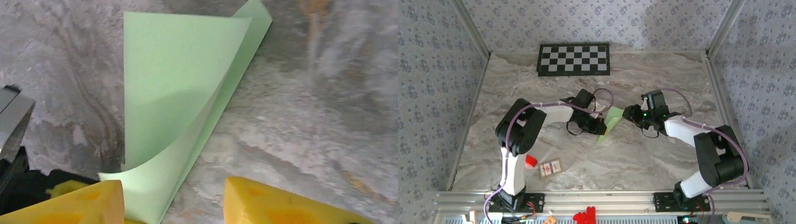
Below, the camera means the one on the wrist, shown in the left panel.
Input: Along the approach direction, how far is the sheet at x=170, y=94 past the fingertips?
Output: 8 cm
